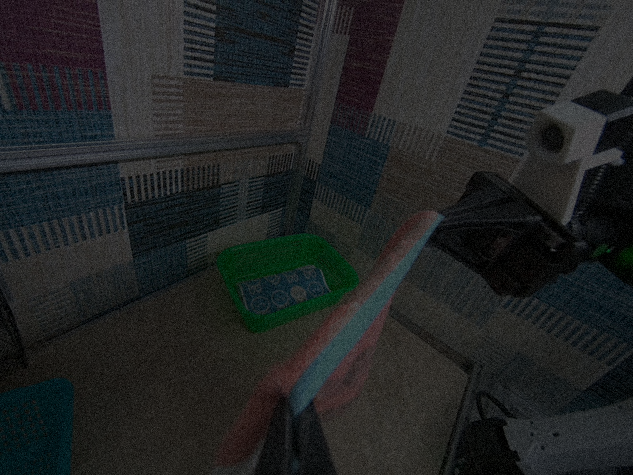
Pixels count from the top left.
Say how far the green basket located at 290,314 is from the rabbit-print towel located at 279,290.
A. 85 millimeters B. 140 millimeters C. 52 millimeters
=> A. 85 millimeters
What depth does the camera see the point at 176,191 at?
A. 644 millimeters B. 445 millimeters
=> A. 644 millimeters
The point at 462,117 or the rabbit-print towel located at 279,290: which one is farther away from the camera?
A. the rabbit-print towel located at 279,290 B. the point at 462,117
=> A. the rabbit-print towel located at 279,290
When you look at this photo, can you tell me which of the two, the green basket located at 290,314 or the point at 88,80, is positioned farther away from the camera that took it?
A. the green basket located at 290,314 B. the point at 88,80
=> A. the green basket located at 290,314
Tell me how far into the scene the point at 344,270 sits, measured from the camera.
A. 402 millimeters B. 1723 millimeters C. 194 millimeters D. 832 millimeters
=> D. 832 millimeters
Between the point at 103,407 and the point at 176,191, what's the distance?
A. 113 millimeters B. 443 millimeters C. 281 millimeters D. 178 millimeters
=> B. 443 millimeters
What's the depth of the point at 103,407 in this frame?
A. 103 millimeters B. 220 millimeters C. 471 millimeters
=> C. 471 millimeters
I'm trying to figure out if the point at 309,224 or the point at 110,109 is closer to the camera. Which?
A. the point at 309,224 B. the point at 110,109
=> B. the point at 110,109
